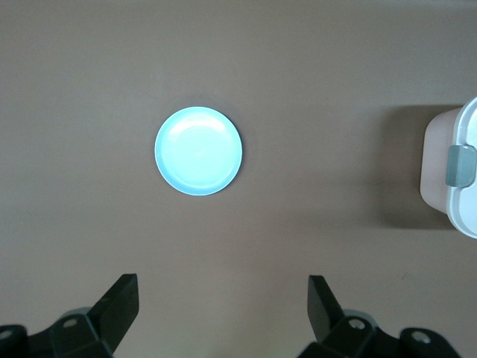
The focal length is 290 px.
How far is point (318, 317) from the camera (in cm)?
13.0
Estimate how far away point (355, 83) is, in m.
0.58
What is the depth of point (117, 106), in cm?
62.0
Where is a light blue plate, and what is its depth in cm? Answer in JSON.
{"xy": [197, 151], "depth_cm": 61.7}
